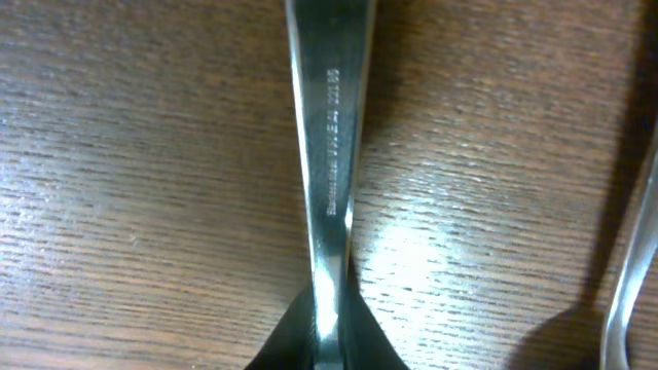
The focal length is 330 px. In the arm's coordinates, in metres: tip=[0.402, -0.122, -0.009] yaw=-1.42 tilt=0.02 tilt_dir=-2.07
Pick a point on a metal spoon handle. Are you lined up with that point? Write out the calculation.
Metal spoon handle: at (330, 24)
Where the gripper would land: (325, 306)
Gap right in the picture: about 0.001 m
Gap up in the picture: about 0.072 m
Picture right, in the arm's axes = (cos(yaw), sin(yaw)) = (cos(-1.42), sin(-1.42)) = (0.150, -0.989)
Picture up, in the arm's axes = (-sin(yaw), cos(yaw)) = (0.989, 0.150)
Move = gap right * picture right + gap up * picture up = 0.001 * (0.150, -0.989) + 0.072 * (0.989, 0.150) = (0.071, 0.010) m
Goal = tip + move = (0.402, -0.122) + (0.071, 0.010) = (0.473, -0.112) m
Distance to move = sqrt(0.071^2 + 0.010^2) = 0.072 m
Lined up (within 0.02 m)? 0.072 >= 0.02, so no
